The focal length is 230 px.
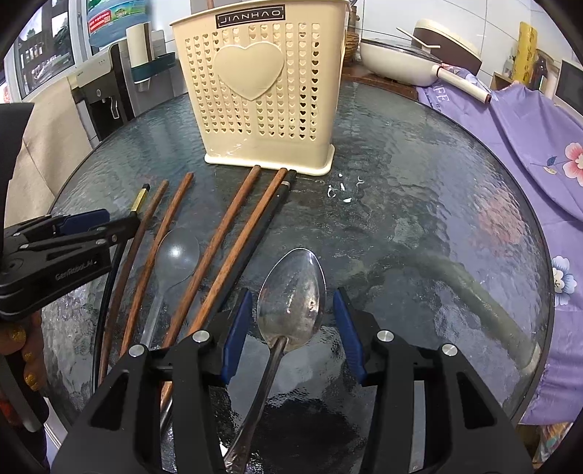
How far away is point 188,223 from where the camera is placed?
6.70 inches

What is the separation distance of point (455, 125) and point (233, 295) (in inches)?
20.11

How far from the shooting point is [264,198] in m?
0.178

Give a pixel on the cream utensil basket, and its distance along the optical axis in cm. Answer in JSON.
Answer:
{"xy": [269, 104], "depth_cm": 15.9}

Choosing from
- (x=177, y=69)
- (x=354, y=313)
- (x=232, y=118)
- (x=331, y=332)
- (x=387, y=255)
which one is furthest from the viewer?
(x=177, y=69)

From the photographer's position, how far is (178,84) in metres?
0.718

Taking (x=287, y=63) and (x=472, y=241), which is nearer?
(x=287, y=63)

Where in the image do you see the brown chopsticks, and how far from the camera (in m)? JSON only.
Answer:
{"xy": [218, 237], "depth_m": 0.153}

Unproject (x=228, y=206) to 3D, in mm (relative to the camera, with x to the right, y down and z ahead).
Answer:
(-52, -25, 181)

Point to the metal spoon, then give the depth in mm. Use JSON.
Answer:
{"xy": [291, 295], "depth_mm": 105}

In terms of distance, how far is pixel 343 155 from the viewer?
0.753 ft

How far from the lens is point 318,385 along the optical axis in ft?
0.329

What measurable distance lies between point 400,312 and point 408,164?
17.6cm

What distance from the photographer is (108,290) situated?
0.403 feet

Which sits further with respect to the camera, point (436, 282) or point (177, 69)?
point (177, 69)

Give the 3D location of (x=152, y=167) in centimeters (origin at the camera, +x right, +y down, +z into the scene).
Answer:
(-16.9, -8.3, 22.7)

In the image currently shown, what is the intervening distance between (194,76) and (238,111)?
0.054 meters

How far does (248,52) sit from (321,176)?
0.128m

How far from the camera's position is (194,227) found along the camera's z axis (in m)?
0.167

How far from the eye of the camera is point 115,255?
140mm
